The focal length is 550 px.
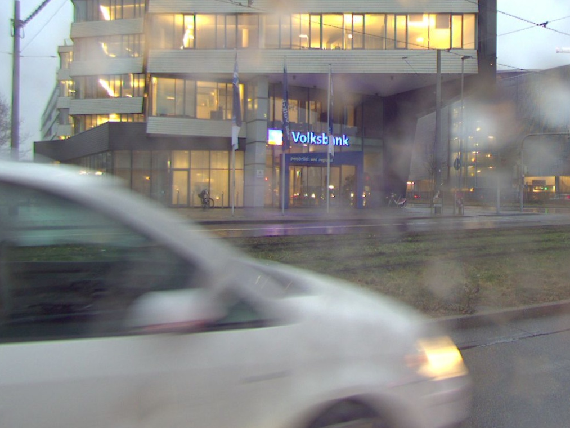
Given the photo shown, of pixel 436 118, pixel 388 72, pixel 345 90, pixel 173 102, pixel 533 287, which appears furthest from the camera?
pixel 345 90

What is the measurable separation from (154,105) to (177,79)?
221 cm

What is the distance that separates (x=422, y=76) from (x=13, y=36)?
23261 millimetres

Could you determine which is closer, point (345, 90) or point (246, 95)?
point (246, 95)

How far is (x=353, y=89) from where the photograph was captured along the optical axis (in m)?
41.2

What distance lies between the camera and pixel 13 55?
25207 mm

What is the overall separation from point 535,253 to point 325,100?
16.9m

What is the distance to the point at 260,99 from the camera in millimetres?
35935

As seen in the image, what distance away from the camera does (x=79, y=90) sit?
57.9m

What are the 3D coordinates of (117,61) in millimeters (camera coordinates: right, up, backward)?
(-15869, 14146, -55049)

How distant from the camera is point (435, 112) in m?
30.1

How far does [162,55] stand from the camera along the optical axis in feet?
117

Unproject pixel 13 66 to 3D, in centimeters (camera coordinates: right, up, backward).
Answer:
(-1154, 616, -2518)

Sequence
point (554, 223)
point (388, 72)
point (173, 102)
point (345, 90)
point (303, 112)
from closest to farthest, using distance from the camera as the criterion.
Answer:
point (554, 223) → point (388, 72) → point (173, 102) → point (345, 90) → point (303, 112)

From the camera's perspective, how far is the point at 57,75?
7892 centimetres

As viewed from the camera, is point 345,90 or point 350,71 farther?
point 345,90

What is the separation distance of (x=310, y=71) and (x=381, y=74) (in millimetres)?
4646

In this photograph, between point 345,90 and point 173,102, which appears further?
point 345,90

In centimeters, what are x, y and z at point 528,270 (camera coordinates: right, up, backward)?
(401, -90, -876)

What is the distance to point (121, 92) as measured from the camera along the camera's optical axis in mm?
55216

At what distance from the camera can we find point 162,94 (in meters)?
36.8

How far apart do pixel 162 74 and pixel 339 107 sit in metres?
12.6

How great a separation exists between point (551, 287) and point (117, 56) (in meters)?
53.9
